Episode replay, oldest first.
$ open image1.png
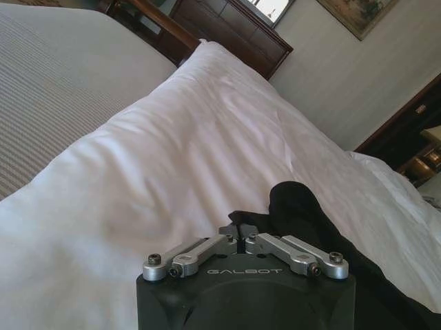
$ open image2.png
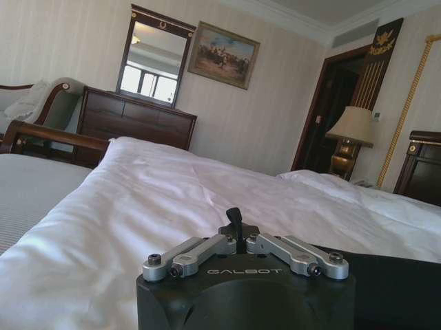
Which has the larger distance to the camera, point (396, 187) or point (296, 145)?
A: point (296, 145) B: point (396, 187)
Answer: A
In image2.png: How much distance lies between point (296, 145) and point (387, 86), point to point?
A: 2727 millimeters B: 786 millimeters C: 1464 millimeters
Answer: C
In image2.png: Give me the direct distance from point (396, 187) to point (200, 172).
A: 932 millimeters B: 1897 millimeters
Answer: B
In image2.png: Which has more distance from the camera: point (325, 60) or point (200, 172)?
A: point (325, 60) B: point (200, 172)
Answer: A
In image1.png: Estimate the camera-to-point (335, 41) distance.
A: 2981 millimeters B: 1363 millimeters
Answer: A
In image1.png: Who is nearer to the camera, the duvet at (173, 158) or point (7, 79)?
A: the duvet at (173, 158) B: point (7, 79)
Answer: A
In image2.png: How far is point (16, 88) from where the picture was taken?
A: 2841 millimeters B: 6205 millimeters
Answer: A
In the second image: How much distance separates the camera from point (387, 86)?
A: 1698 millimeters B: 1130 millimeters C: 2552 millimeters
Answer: C
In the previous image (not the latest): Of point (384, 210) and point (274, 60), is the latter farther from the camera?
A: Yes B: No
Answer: A
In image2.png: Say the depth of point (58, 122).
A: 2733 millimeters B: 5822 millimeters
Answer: A
